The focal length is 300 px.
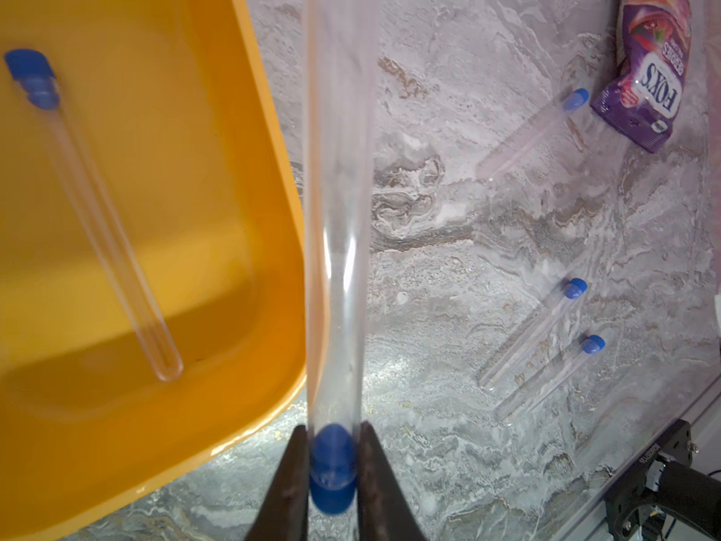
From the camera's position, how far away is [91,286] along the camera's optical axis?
147mm

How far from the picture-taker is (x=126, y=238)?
0.153 metres

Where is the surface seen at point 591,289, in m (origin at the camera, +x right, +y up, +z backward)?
(0.262, -0.020, -0.371)

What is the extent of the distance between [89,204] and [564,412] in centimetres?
46.0

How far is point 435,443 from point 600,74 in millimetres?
404

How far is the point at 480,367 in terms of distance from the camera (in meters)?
0.293

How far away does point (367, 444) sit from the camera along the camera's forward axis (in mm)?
83

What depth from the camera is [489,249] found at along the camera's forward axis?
29.0cm

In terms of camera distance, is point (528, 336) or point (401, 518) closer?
point (401, 518)

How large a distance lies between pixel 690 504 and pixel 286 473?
56.7 cm

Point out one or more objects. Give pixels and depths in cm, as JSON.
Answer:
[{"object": "purple candy bag", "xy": [644, 93], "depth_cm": 34.7}]

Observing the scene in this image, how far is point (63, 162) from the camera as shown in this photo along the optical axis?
138 millimetres

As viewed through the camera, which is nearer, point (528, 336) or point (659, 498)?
point (528, 336)

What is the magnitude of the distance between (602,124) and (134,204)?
18.04 inches

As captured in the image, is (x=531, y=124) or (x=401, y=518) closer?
(x=401, y=518)

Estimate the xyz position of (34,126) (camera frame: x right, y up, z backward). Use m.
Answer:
(-0.158, 0.066, -0.132)

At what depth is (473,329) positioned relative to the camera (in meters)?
0.286

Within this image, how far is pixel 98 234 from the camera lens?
14.7 cm
